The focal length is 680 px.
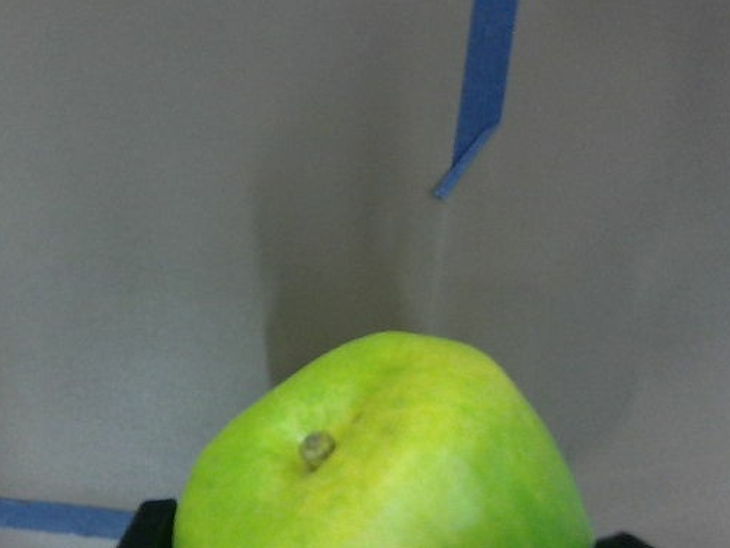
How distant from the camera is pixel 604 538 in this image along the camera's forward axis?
143 mm

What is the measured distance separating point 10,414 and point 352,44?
133mm

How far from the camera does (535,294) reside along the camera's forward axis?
0.552 ft

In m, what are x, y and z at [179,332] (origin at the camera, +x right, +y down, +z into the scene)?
(-0.048, 0.015, 0.173)

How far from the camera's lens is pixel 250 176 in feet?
0.534

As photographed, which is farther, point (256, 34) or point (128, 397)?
point (128, 397)

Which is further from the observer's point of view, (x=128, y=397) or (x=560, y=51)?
(x=128, y=397)

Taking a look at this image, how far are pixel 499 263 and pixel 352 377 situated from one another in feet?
0.165

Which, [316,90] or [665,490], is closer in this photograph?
[316,90]

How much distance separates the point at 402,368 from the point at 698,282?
0.261 feet

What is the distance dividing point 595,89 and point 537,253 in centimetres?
4.0

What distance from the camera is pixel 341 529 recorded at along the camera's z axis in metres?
0.110

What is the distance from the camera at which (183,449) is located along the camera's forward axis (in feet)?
0.594

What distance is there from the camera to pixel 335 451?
0.409 ft

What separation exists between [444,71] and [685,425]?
4.24 inches

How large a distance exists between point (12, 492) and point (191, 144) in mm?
111

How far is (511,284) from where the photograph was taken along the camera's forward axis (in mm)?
168

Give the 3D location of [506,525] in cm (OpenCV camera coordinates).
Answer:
(2.4, 4.4, 11.9)

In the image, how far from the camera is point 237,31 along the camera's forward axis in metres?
0.155

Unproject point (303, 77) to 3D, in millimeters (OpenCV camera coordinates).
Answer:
(-14, -46, 157)

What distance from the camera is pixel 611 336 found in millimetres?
171
